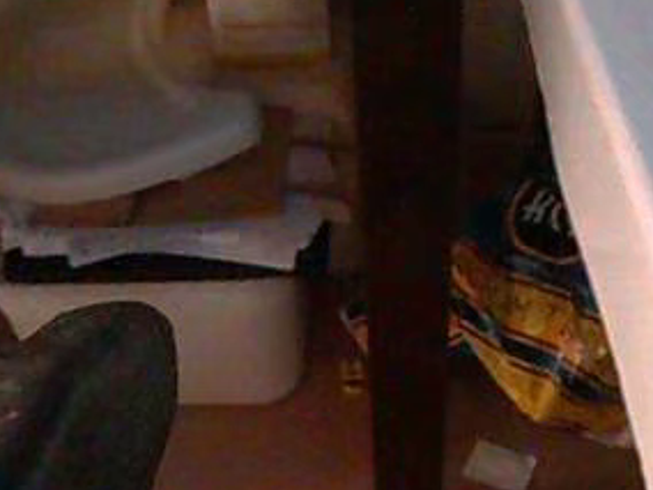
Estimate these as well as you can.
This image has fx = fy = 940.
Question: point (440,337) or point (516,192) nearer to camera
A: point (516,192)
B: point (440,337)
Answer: B

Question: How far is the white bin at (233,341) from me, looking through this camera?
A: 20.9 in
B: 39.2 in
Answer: B

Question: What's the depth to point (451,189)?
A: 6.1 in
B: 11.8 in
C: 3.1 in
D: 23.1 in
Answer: D

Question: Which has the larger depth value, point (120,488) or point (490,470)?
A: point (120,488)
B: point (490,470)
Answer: B

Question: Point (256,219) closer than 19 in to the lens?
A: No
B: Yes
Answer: A

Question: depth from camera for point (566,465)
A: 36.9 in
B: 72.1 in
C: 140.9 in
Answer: A

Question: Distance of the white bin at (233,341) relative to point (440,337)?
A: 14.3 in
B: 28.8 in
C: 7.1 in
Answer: A

